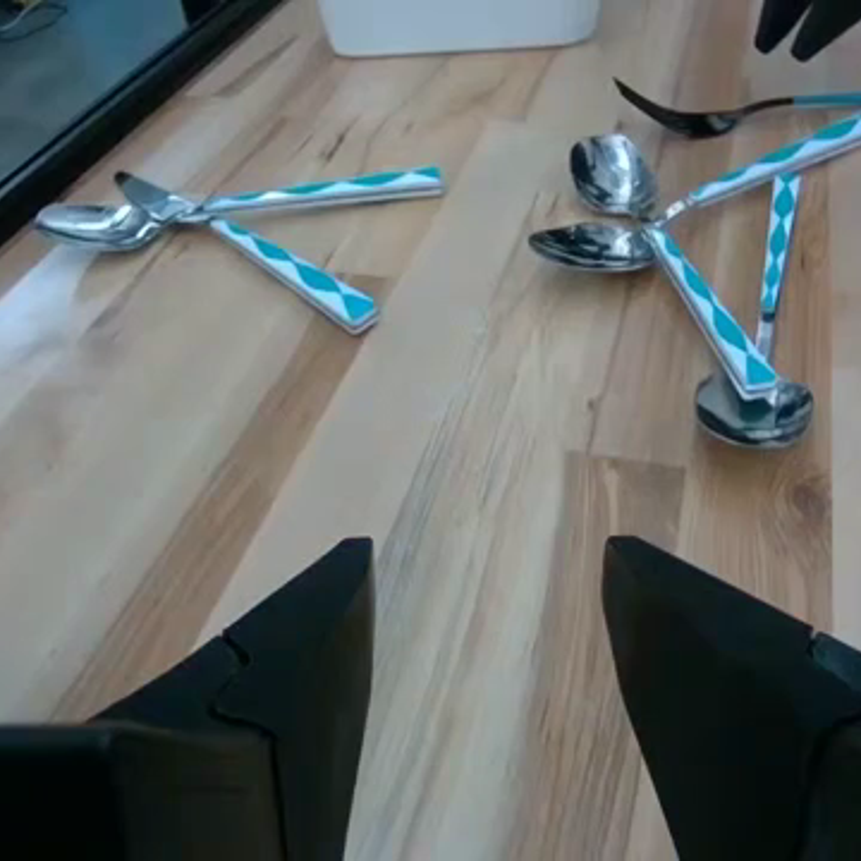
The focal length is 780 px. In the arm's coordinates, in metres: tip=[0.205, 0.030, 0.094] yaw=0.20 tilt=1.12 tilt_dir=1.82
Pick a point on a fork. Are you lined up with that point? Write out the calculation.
Fork: pixel (706, 123)
Going straight down, the gripper lands at: (510, 823)
Error right in the picture ≈ 0.128 m
Error up in the picture ≈ 0.330 m
Picture right, in the arm's axes = (cos(yaw), sin(yaw)) = (cos(0.20), sin(0.20)) = (0.980, 0.199)
Picture up, in the arm's axes = (-sin(yaw), cos(yaw)) = (-0.199, 0.980)
Move = error right * picture right + error up * picture up = 0.128 * (0.980, 0.199) + 0.330 * (-0.199, 0.980) = (0.060, 0.349) m
New position = tip + move = (0.205, 0.030) + (0.060, 0.349) = (0.265, 0.379) m
Distance to move = sqrt(0.060^2 + 0.349^2) = 0.354 m
Lined up (within 0.02 m)? 0.354 >= 0.02, so no
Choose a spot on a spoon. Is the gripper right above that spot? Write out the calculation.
Spoon: pixel (764, 422)
Going straight down, the gripper lands at: (510, 823)
Error right in the picture ≈ 0.088 m
Error up in the picture ≈ 0.109 m
Picture right, in the arm's axes = (cos(yaw), sin(yaw)) = (cos(0.20), sin(0.20)) = (0.980, 0.199)
Picture up, in the arm's axes = (-sin(yaw), cos(yaw)) = (-0.199, 0.980)
Move = error right * picture right + error up * picture up = 0.088 * (0.980, 0.199) + 0.109 * (-0.199, 0.980) = (0.065, 0.124) m
New position = tip + move = (0.205, 0.030) + (0.065, 0.124) = (0.270, 0.154) m
Distance to move = sqrt(0.065^2 + 0.124^2) = 0.140 m
Lined up (within 0.02 m)? 0.140 >= 0.02, so no
